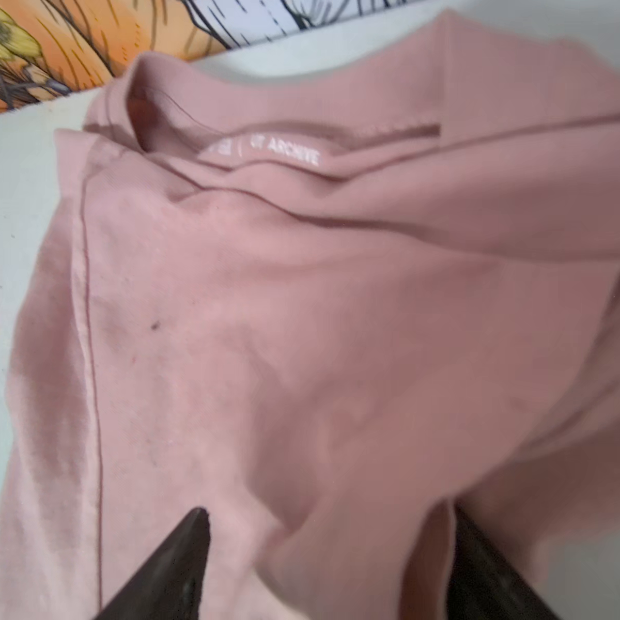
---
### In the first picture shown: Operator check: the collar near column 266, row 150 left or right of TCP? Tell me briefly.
Left!

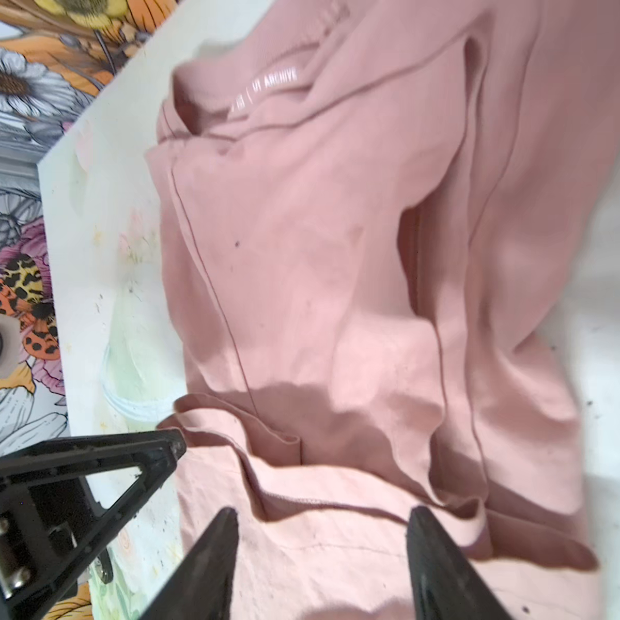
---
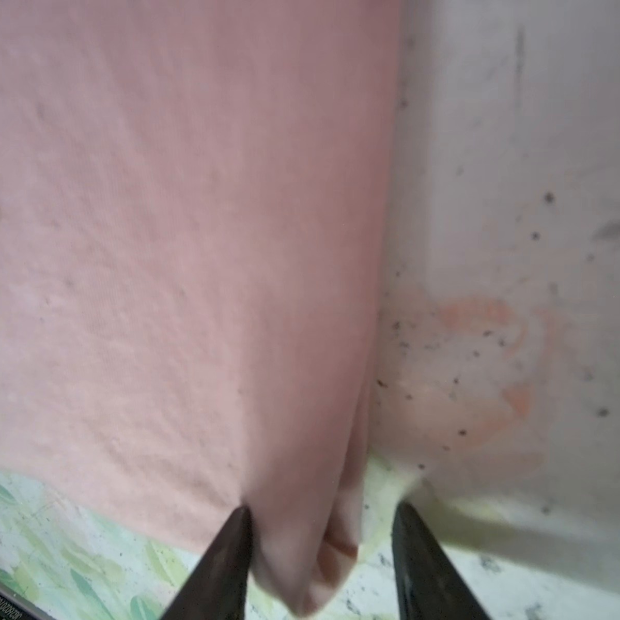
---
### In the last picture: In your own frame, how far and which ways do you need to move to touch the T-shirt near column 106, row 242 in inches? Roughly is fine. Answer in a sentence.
The move is 2 inches to the left, 3 inches up and 0 inches forward.

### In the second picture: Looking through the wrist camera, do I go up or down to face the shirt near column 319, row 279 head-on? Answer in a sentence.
Move up in the image.

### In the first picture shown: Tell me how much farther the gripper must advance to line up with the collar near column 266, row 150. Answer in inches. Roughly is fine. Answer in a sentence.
It's 3 inches.

